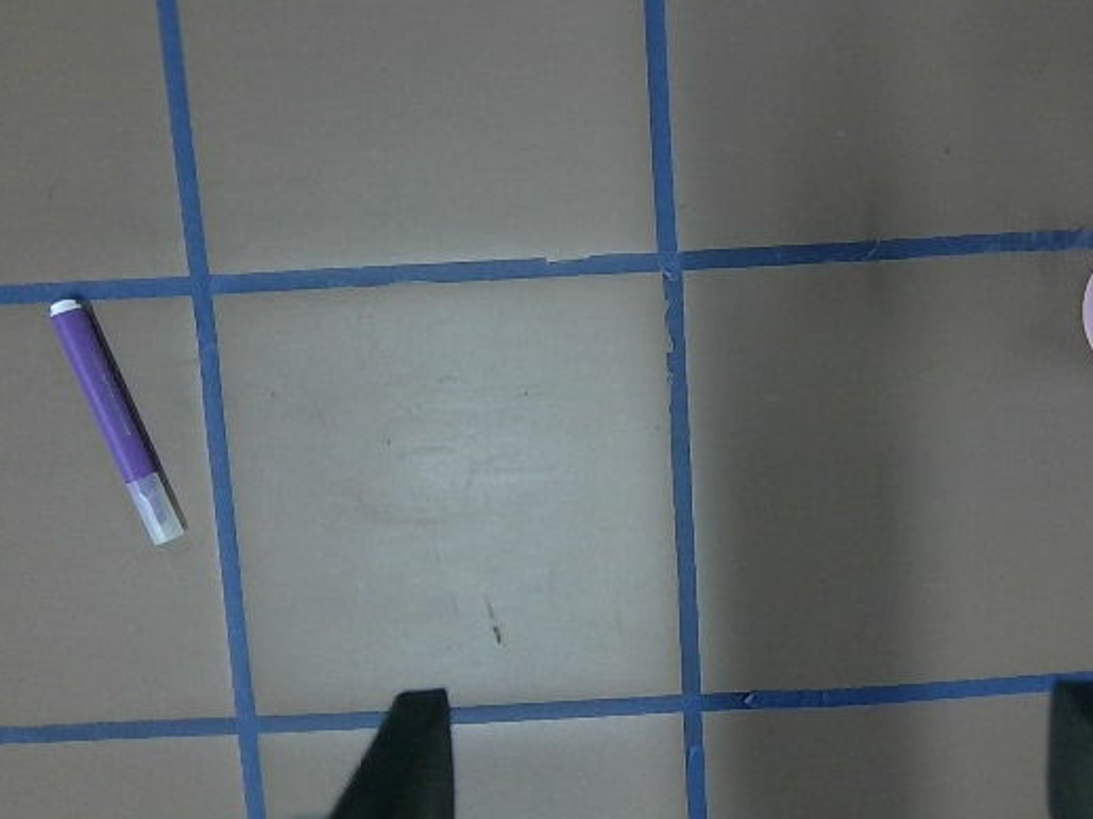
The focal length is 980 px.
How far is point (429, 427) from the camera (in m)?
0.511
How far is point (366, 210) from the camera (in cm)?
49.8
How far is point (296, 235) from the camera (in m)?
0.500
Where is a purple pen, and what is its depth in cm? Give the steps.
Location: (74, 324)
Edges: (62, 300), (171, 540)
Apparent size = √((171 − 62)² + (540 − 300)²) = 264 px
Actual size ≈ 13.5 cm
Depth = focal length × actual size ÷ apparent size = 980 × 13.5 ÷ 264 = 50.1 cm
